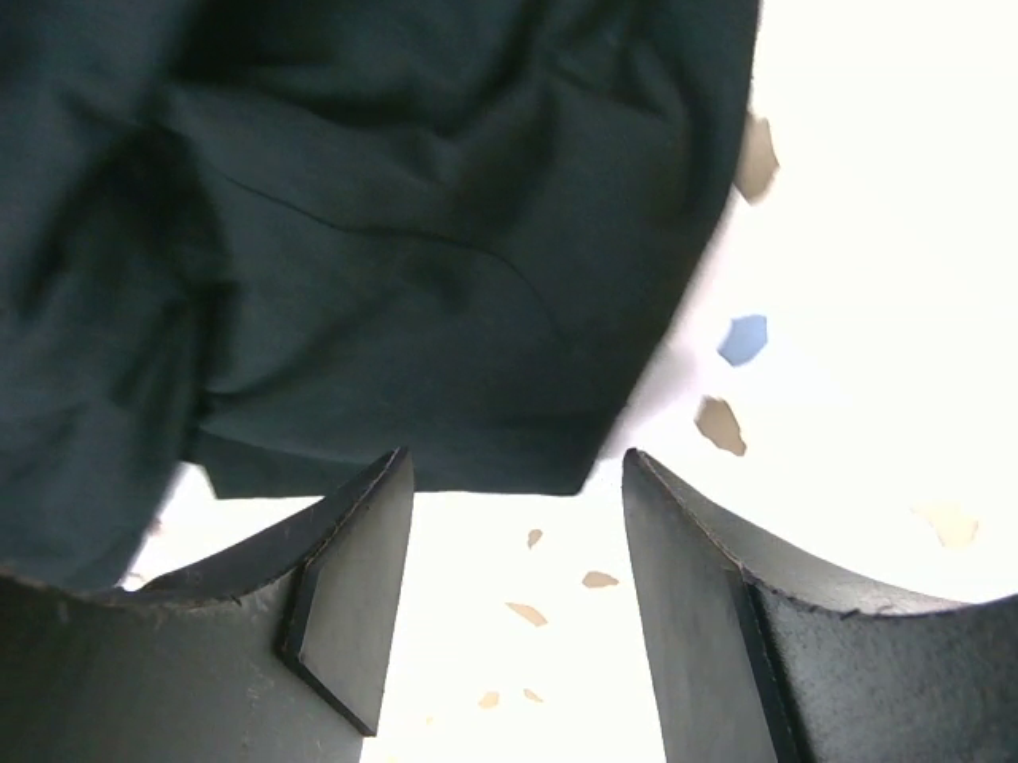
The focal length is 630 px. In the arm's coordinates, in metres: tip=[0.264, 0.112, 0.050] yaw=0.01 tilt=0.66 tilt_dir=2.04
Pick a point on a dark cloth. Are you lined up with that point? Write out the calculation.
Dark cloth: at (315, 234)
Going straight down, the gripper lands at: (553, 423)
Gap right in the picture ≈ -0.047 m
Gap up in the picture ≈ 0.053 m
Picture right, in the arm's axes = (cos(yaw), sin(yaw)) = (cos(0.01), sin(0.01)) = (1.000, 0.010)
Picture up, in the arm's axes = (-sin(yaw), cos(yaw)) = (-0.010, 1.000)
Move = gap right × picture right + gap up × picture up = -0.047 × (1.000, 0.010) + 0.053 × (-0.010, 1.000) = (-0.048, 0.053) m
Target = tip + move = (0.264, 0.112) + (-0.048, 0.053) = (0.216, 0.165) m
Distance to move = √((-0.048)² + 0.053²) = 0.072 m
Lined up (within 0.02 m)? 0.072 ≥ 0.02, so no
